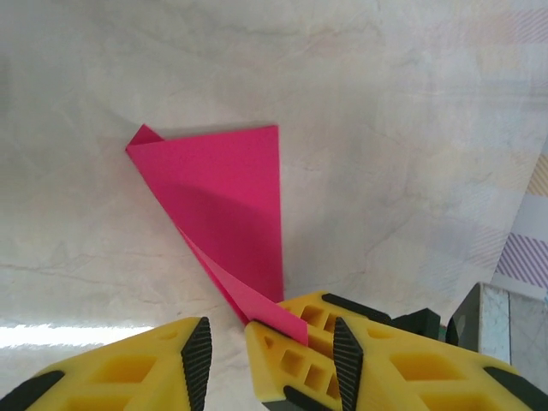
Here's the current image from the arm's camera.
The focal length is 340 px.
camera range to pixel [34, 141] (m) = 0.11
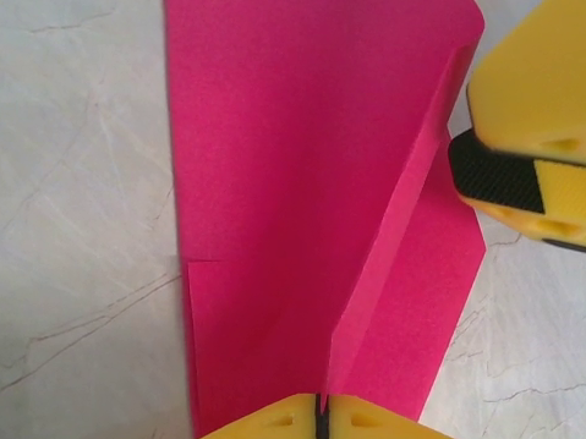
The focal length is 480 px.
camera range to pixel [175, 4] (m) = 0.11
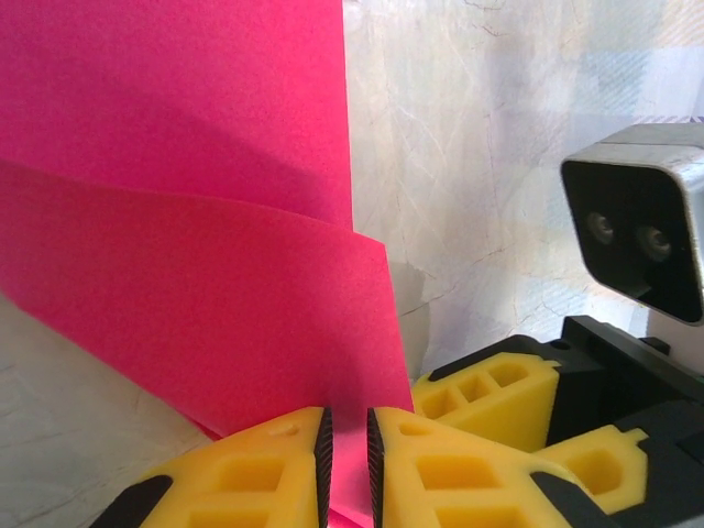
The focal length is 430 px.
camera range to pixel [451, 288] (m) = 0.15
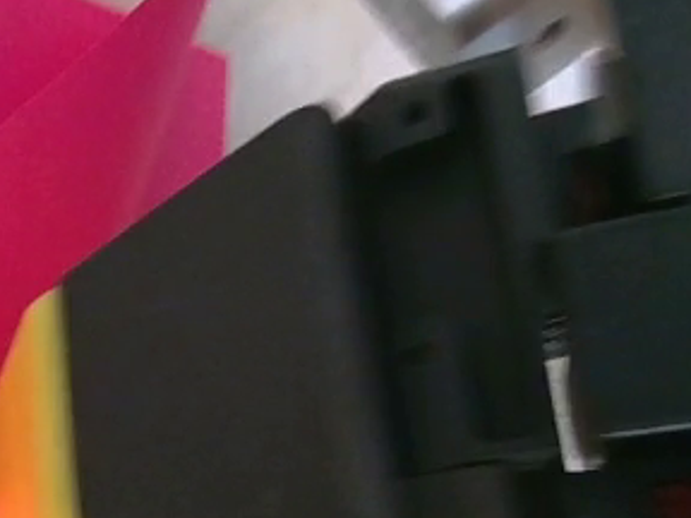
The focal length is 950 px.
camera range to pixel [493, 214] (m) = 0.11
